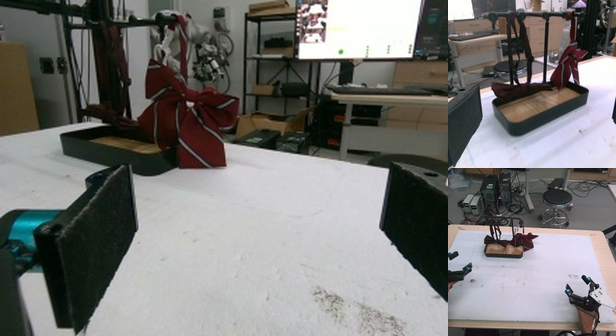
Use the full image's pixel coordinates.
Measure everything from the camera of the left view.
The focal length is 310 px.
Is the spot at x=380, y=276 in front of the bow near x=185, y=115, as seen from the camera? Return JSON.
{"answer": true}
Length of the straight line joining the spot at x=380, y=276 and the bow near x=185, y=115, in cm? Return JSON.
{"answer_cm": 28.5}
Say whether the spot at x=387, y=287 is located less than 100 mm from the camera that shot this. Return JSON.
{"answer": false}
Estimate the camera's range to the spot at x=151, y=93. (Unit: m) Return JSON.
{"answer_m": 0.403}
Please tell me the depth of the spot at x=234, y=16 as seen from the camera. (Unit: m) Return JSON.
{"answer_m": 3.209}
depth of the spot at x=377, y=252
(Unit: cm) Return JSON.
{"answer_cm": 22.8}
